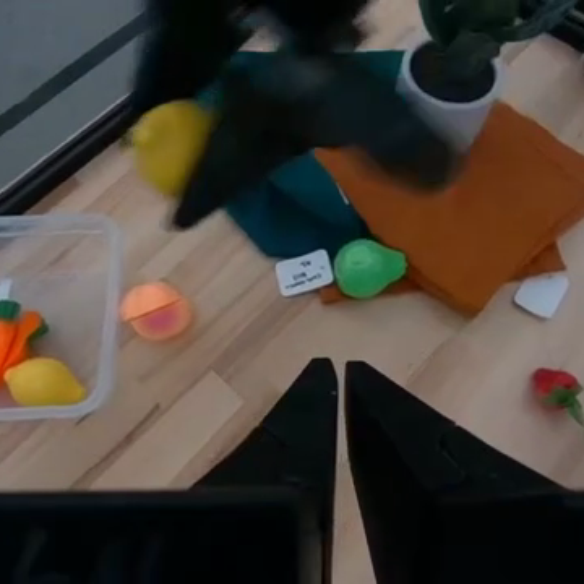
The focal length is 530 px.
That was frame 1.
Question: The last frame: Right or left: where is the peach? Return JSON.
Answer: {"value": "left"}

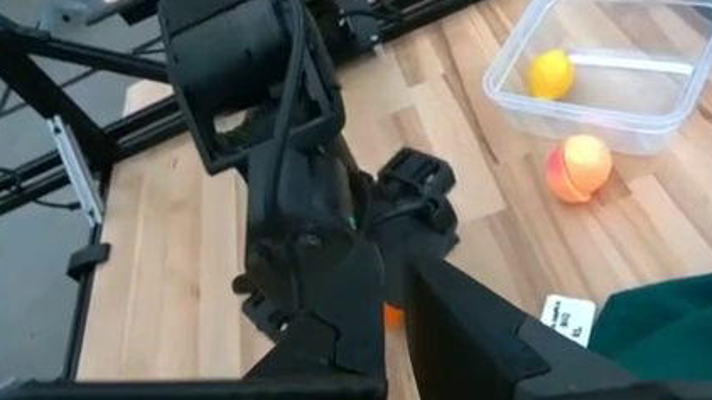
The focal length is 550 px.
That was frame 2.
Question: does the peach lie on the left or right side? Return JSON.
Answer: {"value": "right"}

